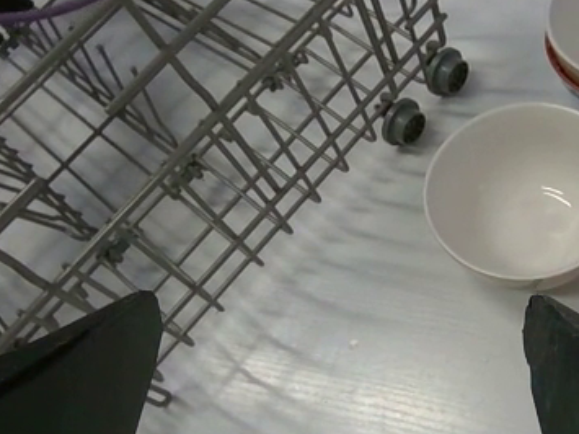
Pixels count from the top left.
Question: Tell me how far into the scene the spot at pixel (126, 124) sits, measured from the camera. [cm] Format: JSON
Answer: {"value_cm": 57.8}

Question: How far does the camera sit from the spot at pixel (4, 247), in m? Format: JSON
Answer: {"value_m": 0.572}

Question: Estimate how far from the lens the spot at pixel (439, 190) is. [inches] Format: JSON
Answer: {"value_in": 15.1}

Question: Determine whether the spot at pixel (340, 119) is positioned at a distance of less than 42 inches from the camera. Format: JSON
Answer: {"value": true}

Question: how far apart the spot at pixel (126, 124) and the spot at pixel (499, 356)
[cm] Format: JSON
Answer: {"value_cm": 37.5}

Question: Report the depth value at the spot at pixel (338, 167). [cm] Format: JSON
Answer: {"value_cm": 48.4}

